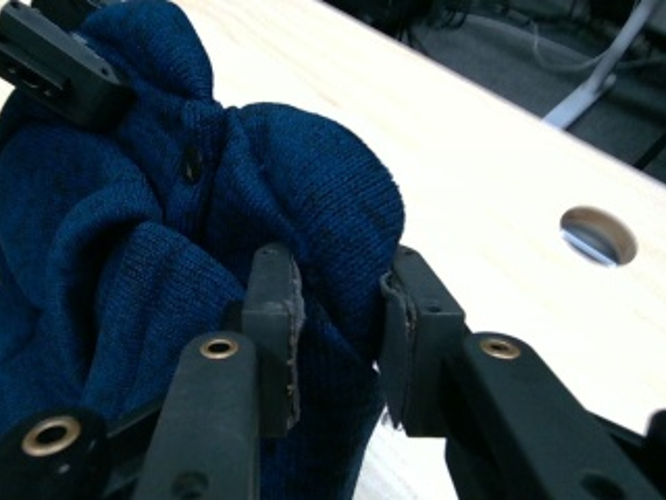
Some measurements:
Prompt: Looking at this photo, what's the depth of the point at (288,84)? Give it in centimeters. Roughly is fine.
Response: Roughly 38 cm.

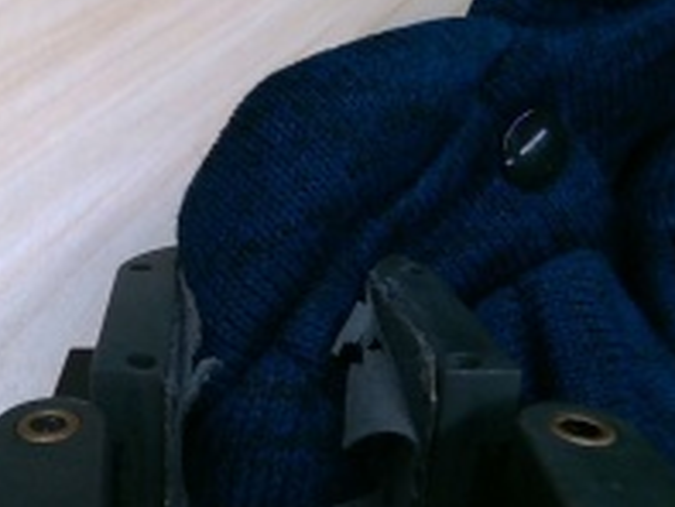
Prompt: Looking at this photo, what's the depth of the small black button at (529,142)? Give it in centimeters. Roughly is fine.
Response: Roughly 10 cm.

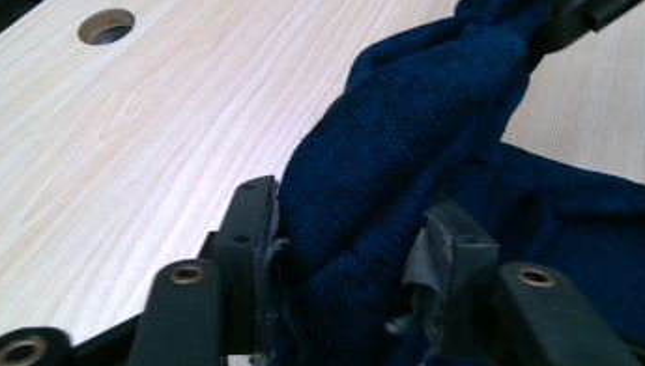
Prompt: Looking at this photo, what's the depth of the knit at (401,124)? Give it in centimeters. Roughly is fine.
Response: Roughly 9 cm.

